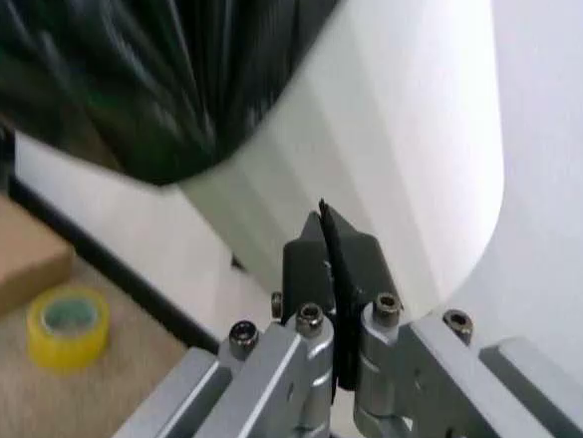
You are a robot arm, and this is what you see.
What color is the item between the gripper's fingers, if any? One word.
Black
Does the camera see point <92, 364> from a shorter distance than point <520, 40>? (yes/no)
no
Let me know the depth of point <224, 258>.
59.3 centimeters
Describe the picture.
A metal gripper with black fingertips points at a white bin-like container lined with a black plastic bag, with a yellow roll of tape and a brown box on a surface to the left.
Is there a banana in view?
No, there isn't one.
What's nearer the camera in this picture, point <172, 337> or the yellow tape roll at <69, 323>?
the yellow tape roll at <69, 323>
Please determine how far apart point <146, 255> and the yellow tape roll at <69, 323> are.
16.0 centimeters
